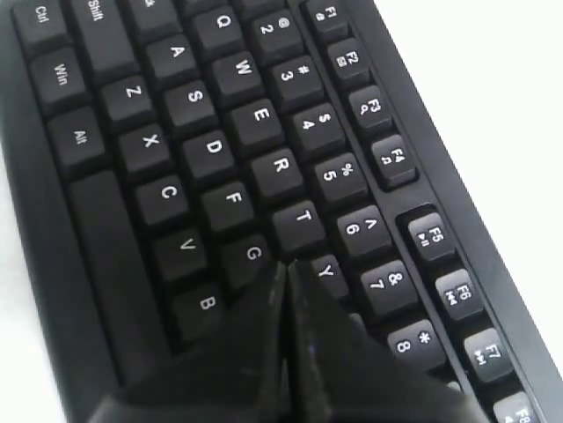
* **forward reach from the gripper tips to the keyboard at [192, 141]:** 41 mm
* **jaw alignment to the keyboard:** 31 mm left, 39 mm up
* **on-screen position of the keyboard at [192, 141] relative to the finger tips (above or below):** above
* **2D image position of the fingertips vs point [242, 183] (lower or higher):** lower
